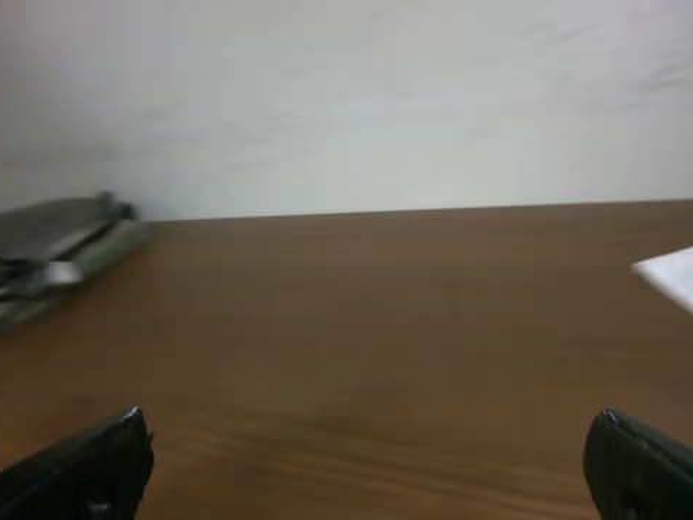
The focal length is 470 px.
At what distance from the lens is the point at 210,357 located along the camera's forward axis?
17.18 inches

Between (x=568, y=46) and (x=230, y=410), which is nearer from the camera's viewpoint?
(x=230, y=410)

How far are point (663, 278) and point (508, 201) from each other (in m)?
0.228

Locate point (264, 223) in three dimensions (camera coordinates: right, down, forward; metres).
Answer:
(-0.120, -0.055, 0.706)

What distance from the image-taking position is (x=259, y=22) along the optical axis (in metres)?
0.588

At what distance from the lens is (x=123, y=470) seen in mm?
86

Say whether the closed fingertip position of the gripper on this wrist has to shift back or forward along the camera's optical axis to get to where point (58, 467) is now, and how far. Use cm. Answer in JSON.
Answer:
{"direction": "back", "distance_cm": 2.5}

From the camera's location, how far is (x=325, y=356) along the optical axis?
1.330ft

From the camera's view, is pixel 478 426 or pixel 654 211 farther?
pixel 654 211

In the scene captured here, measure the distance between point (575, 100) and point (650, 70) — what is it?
0.077 metres

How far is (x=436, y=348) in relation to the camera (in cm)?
38.6

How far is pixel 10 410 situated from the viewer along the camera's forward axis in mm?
425

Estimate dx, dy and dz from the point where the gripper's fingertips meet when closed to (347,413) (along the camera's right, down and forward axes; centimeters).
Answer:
(-0.3, 7.8, 24.8)

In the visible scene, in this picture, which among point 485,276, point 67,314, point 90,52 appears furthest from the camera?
point 90,52

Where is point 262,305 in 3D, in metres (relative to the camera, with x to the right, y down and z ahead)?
(-0.088, 0.048, 0.500)

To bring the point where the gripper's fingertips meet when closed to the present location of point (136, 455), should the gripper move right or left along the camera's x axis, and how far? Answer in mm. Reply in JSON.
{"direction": "left", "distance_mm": 44}

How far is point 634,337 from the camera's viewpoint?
350 millimetres

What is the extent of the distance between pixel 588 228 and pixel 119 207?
2.114ft

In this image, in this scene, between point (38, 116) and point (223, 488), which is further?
point (38, 116)

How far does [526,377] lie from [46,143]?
832 mm

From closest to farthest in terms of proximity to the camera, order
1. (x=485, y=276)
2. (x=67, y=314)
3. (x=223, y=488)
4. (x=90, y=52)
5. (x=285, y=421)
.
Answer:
1. (x=223, y=488)
2. (x=285, y=421)
3. (x=485, y=276)
4. (x=67, y=314)
5. (x=90, y=52)

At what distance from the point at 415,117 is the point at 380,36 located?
103 millimetres

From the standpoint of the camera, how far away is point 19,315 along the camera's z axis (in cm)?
57.1

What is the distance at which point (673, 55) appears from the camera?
18.39 inches

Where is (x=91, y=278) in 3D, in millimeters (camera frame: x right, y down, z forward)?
(-346, 25, 653)

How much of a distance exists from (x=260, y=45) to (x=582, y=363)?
0.523 metres

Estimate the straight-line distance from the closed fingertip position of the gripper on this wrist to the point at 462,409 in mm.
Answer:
251
